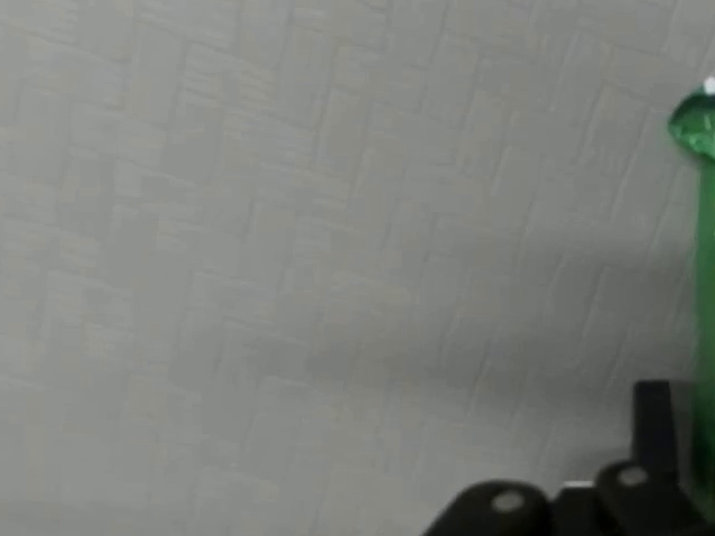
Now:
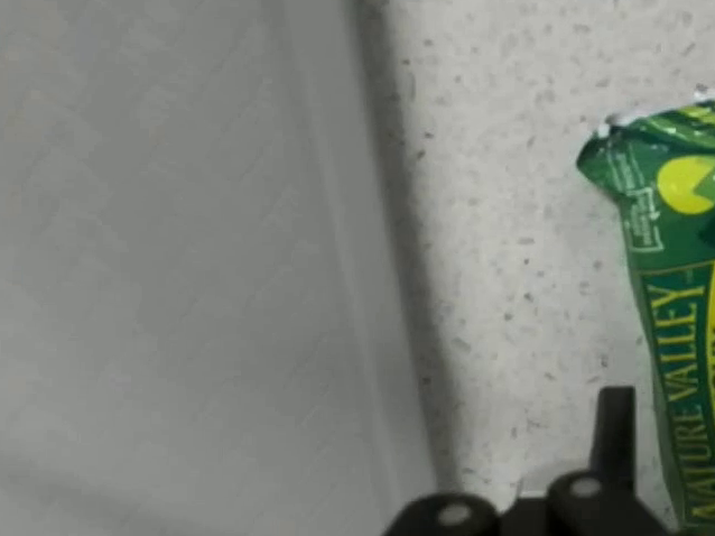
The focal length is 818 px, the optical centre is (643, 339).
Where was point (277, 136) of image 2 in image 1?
out of view
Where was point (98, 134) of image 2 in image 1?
out of view
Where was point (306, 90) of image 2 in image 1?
out of view
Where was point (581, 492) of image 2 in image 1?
on the gripper
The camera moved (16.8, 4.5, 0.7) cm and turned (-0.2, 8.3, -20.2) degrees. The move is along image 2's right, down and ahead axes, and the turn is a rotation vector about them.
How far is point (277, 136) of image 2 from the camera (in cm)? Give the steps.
Same point in image 1: out of view, so can't triangulate
Estimated depth ≈ 17.6 cm
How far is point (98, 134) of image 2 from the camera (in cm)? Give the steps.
Same point in image 1: out of view, so can't triangulate
Estimated depth ≈ 17.2 cm
